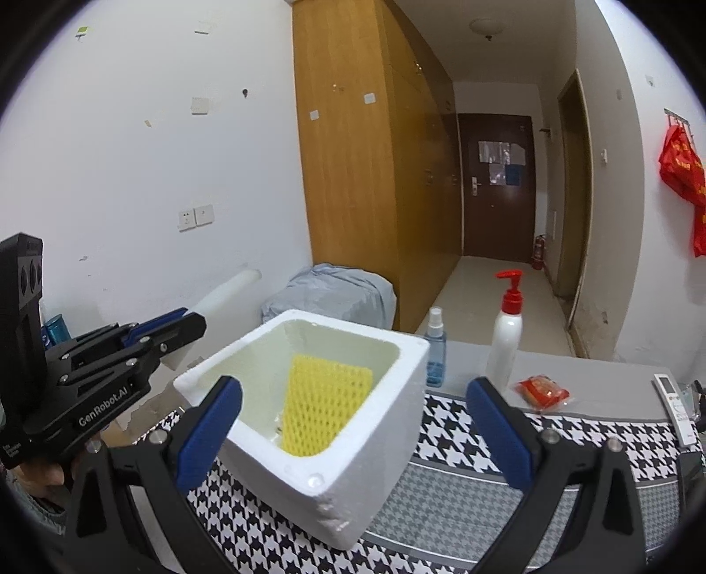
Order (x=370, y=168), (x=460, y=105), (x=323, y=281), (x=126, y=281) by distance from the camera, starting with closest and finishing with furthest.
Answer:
(x=126, y=281)
(x=370, y=168)
(x=323, y=281)
(x=460, y=105)

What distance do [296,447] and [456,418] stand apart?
0.23m

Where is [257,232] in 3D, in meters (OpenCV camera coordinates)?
(-0.493, -0.353, 1.307)

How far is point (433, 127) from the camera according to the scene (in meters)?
1.86

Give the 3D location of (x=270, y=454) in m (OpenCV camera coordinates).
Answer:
(-0.050, 0.093, 0.140)

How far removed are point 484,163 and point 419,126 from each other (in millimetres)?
2019

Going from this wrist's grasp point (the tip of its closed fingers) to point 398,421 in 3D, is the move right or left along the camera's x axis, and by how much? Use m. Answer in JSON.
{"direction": "right", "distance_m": 0.034}

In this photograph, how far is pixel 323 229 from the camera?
5.268 ft

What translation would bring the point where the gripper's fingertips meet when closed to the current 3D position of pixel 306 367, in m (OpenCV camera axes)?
(-0.040, 0.020, 0.091)

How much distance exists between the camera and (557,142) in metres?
1.82

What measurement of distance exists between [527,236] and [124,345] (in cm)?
395.1

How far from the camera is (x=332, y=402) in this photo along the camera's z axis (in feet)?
0.68

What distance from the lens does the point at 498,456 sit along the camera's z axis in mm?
74

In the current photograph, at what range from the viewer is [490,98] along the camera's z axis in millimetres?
2502

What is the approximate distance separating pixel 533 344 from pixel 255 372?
6.349ft

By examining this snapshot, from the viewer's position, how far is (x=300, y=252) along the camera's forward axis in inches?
64.08

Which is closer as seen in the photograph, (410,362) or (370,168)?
(410,362)

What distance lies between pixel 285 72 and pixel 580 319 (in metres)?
2.56

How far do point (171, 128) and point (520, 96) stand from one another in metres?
3.85

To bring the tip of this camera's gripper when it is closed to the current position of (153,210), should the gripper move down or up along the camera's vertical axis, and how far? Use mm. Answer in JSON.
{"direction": "up", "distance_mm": 390}

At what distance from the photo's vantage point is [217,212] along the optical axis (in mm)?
1074

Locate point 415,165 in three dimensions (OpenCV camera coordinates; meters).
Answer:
(0.395, -0.851, 1.530)

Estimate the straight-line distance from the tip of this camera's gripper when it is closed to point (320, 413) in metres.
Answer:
0.10

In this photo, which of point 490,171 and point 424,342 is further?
point 490,171

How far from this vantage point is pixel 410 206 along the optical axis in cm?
151.6

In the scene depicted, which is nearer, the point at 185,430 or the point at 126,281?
the point at 185,430

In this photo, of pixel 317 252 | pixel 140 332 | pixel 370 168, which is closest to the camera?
pixel 140 332
